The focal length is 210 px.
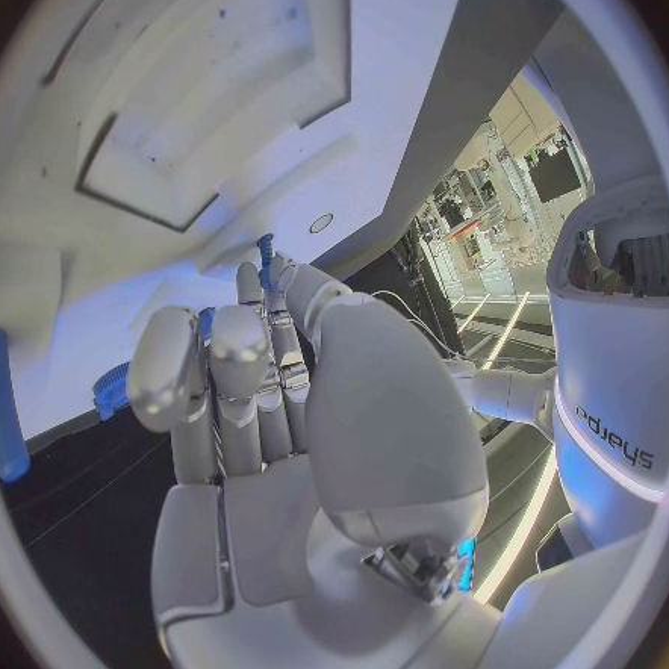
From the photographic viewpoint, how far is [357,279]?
678mm

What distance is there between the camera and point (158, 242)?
0.067 metres

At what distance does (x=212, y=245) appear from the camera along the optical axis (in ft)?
0.325

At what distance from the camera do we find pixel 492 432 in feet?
9.285

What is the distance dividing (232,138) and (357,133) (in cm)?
7.7

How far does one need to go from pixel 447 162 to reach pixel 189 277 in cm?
29.6

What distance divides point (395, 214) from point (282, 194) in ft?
0.818

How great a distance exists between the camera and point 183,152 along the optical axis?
1.32 inches

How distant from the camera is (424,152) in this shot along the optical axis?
0.151m

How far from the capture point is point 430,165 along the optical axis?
0.616 feet

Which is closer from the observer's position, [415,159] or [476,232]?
[415,159]

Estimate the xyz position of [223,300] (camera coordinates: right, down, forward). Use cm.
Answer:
(-9.9, -2.4, 16.5)

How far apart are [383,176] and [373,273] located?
535mm

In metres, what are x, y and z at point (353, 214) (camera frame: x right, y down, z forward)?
(0.019, -0.096, 0.190)

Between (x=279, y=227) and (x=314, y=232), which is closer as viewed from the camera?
(x=279, y=227)

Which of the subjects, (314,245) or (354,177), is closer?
(354,177)

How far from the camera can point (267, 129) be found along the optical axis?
4.5 cm

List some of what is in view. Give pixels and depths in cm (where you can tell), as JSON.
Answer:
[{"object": "gear", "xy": [112, 389]}, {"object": "small blue peg", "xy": [264, 252], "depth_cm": 12.1}]
